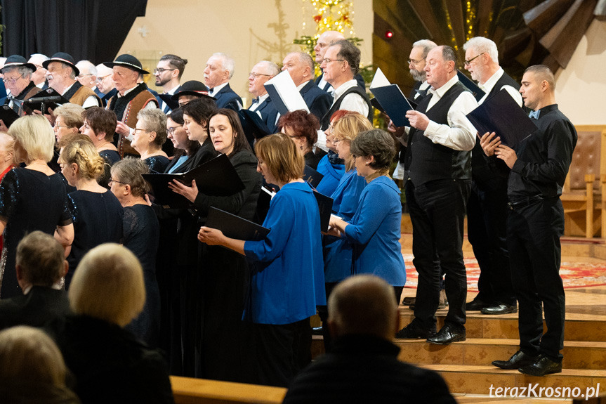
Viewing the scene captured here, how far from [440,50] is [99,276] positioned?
5117 millimetres

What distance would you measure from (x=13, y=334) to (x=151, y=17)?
757 inches

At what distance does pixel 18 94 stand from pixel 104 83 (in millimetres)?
984

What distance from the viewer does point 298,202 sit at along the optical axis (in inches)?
250

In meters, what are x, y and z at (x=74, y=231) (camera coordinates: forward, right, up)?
(6.92, -1.11, -0.14)

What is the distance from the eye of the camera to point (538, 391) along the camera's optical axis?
787 cm

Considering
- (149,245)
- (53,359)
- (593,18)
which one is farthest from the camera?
(593,18)

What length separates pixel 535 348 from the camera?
26.2 ft

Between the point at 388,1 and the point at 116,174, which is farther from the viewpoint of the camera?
the point at 388,1

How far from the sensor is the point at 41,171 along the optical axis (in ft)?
22.2

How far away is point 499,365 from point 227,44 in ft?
45.7

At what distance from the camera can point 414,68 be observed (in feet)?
36.4

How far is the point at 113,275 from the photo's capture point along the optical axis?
12.3ft

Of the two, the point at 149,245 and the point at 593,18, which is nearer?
the point at 149,245

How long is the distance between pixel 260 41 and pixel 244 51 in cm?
28

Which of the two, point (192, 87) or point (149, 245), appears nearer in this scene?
point (149, 245)

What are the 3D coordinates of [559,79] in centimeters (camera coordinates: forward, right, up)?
(1823, 326, 156)

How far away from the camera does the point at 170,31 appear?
71.4ft

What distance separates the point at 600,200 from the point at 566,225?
607mm

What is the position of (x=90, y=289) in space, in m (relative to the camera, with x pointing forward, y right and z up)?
(3.72, -0.55, -0.23)

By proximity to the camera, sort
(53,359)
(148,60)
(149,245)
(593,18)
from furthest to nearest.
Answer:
1. (148,60)
2. (593,18)
3. (149,245)
4. (53,359)

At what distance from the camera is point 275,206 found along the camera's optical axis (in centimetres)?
639

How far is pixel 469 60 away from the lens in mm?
9633
